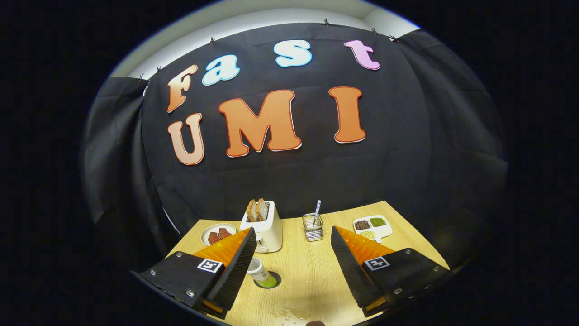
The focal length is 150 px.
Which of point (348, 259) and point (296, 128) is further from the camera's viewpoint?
point (296, 128)

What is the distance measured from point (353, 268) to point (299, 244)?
20.91 inches

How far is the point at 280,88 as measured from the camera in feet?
1.865

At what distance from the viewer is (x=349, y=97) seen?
56.8 centimetres

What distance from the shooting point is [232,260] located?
8.1 cm

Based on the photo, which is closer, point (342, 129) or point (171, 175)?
point (342, 129)

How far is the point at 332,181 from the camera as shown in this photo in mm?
690

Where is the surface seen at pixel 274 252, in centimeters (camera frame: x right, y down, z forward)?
(-7.5, 37.5, 48.9)

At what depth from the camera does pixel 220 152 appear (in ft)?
2.205

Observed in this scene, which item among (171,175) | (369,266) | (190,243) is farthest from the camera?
(171,175)

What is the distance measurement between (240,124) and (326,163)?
0.447 m

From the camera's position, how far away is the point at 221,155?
2.216 ft

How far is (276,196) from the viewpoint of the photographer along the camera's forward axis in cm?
72.3

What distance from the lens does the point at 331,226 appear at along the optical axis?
0.615 m

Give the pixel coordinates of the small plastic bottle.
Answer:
[261, 272]

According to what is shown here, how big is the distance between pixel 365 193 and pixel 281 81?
0.747 meters

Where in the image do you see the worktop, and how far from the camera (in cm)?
[307,275], 34.9 cm

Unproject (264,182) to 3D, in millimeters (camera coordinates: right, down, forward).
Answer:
(-141, 73, 703)

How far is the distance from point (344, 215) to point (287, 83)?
30.02 inches
